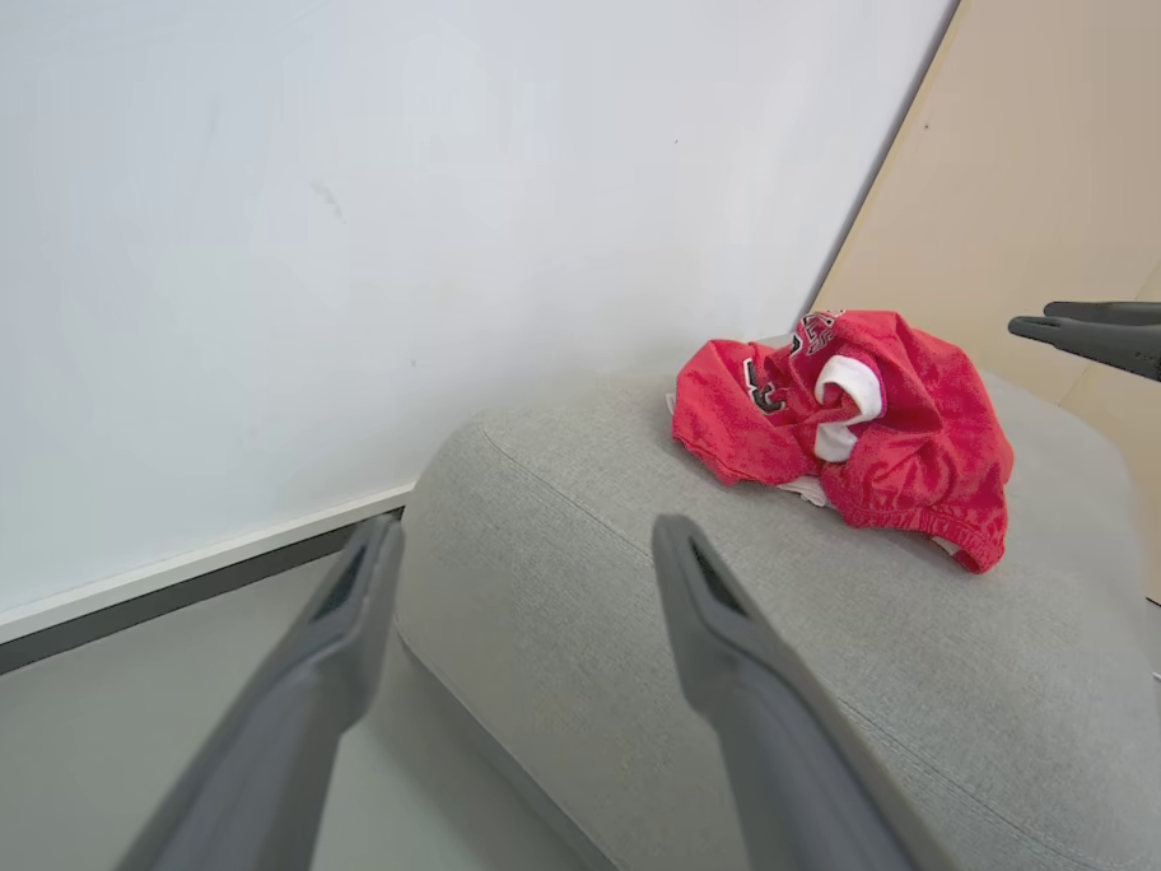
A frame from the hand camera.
The real-world width of the clothing is close to 5.6 inches.
Of the beige panel and the clothing, the one nearer the lens is the clothing.
The direct distance between the clothing and the beige panel works out to 50.4 inches.
